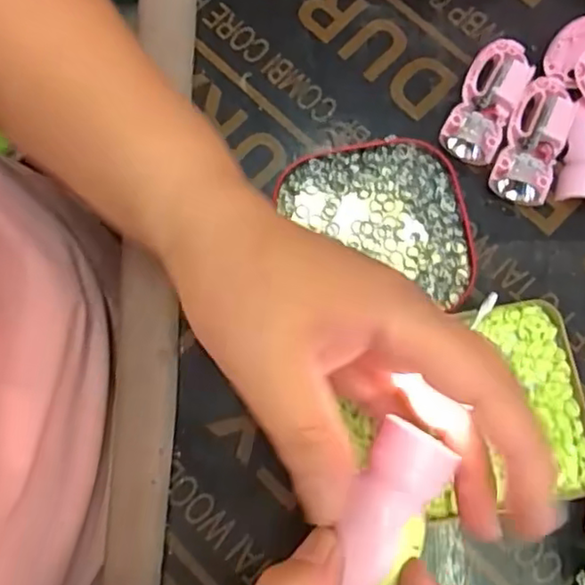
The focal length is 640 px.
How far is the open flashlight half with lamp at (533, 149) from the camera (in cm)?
34.1
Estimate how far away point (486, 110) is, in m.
0.33
